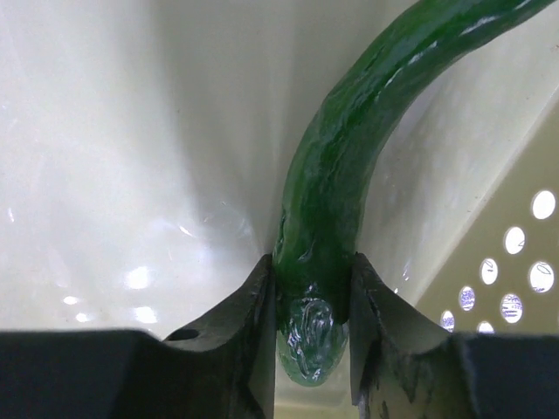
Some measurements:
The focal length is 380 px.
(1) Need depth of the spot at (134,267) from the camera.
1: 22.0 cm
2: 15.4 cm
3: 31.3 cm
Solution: 2
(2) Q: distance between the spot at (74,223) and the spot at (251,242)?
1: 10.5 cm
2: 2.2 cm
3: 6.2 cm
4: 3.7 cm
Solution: 3
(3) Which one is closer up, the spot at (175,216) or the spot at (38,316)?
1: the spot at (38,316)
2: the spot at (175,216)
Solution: 2
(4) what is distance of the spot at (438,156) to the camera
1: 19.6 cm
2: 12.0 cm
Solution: 2
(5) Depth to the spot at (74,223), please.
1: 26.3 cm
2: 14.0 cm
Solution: 2
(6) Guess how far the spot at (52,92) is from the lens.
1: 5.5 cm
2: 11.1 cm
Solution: 2
